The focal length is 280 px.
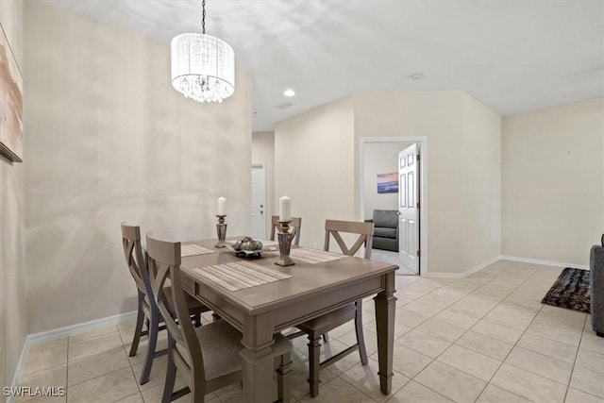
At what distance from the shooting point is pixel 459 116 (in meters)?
3.94

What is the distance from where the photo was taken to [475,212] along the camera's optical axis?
4289 mm

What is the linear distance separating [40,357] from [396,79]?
4442 millimetres

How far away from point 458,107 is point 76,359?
4931 millimetres

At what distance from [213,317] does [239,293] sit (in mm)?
1313

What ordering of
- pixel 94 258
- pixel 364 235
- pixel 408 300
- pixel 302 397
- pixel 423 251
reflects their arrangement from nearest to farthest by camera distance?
1. pixel 302 397
2. pixel 364 235
3. pixel 94 258
4. pixel 408 300
5. pixel 423 251

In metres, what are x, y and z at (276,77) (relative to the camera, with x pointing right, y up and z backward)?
(-0.32, 1.60, -3.61)

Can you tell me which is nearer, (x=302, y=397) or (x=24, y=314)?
(x=302, y=397)

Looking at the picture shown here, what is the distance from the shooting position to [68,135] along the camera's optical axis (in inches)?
90.5

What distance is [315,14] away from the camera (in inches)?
93.3

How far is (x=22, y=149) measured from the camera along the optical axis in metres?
1.99

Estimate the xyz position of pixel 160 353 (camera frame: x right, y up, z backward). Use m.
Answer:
(-0.90, -0.97, -1.79)

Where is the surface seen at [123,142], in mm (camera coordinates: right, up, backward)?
(-1638, 536, -2551)

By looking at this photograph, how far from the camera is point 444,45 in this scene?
286 centimetres

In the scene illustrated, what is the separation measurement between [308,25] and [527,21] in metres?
1.94

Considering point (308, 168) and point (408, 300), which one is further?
point (308, 168)

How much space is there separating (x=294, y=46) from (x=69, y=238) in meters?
2.72

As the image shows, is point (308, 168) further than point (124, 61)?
Yes

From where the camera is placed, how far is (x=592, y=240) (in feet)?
14.4

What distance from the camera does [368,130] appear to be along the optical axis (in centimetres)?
411

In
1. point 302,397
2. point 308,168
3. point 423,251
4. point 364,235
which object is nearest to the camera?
point 302,397

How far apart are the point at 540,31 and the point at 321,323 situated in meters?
3.27

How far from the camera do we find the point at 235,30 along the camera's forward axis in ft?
8.50
